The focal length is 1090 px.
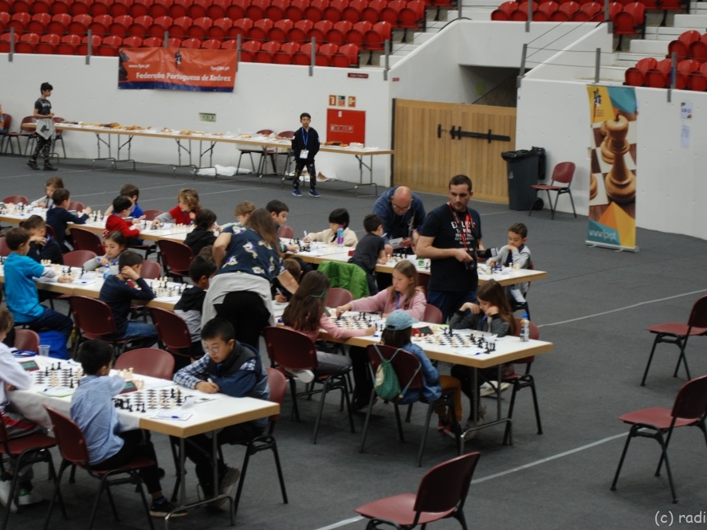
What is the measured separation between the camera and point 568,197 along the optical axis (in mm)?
18271

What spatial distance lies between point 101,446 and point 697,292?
8.52m

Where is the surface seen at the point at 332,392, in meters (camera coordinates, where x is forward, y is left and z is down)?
(9.09, 0.17, 1.06)

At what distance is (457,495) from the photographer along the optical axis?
548cm

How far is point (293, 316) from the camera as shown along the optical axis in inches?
324

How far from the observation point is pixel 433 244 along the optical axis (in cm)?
897

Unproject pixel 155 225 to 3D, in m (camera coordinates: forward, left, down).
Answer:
(12.50, 2.26, -0.45)

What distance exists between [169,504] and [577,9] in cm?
1539

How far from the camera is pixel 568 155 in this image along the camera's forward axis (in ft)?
59.1

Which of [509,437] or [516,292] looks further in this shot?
[516,292]

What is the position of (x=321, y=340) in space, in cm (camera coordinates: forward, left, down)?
(850, 25, 59)

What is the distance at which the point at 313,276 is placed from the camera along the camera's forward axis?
8.20 meters

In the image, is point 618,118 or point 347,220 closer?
point 347,220

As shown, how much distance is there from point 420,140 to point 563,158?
3.16 metres

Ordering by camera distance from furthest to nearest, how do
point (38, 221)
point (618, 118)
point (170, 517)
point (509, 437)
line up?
point (618, 118), point (38, 221), point (509, 437), point (170, 517)

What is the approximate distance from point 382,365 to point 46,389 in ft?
7.22

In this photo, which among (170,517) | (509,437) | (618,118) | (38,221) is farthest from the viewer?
(618,118)

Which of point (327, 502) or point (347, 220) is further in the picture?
point (347, 220)

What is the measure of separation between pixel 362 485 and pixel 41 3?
21710mm

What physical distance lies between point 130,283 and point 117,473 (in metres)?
3.32

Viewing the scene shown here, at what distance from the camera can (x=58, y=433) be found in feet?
20.0

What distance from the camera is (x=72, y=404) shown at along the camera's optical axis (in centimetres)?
616

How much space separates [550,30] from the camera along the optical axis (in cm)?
1963
